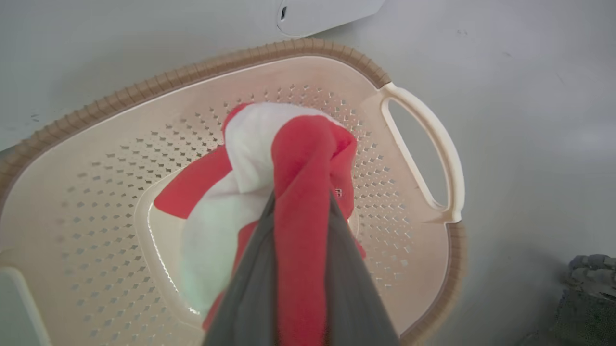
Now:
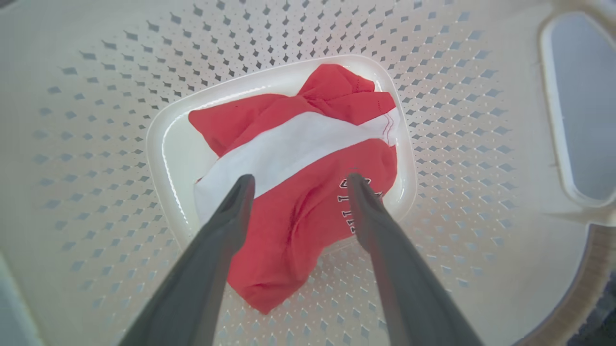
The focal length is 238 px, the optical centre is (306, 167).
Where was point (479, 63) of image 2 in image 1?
[361, 127]
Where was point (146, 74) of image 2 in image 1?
[133, 168]
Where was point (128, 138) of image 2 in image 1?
[120, 216]
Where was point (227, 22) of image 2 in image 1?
[188, 128]
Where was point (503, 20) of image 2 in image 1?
[362, 102]
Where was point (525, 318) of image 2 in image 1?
[423, 301]
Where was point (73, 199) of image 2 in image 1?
[82, 267]
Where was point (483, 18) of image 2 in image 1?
[353, 102]
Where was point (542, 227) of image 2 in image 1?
[426, 231]
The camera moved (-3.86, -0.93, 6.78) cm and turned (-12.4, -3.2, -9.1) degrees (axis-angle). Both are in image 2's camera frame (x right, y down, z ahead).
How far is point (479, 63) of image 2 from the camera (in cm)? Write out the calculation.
Same point in image 1: (361, 127)
Lens distortion: small
With the camera's turn undone = (361, 127) rotated by (12.4, 3.2, 9.1) degrees = (389, 82)
Disparity in x = 389 - 479 = -90 px
Pixels from centre = 389 - 306 = 83 px
Depth = (focal length × move right - pixels from centre × move ahead) / disparity = (238 × (-3.86) - 83 × 6.78) / (-90) = (-918.68 - 562.74) / (-90) = -1481.42 / (-90) = 16.5 cm
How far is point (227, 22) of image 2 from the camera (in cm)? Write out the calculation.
Same point in image 1: (188, 128)
Lens distortion: small
With the camera's turn undone = (188, 128) rotated by (12.4, 3.2, 9.1) degrees = (209, 56)
Disparity in y = 56 - 22 = 34 px
Pixels from centre = 56 - 167 = -111 px
Depth = (focal length × move down - pixels from centre × move ahead) / disparity = (238 × (-0.93) - (-111) × 6.78) / 34 = (-221.34 - (-752.58)) / 34 = 531.24 / 34 = 15.6 cm
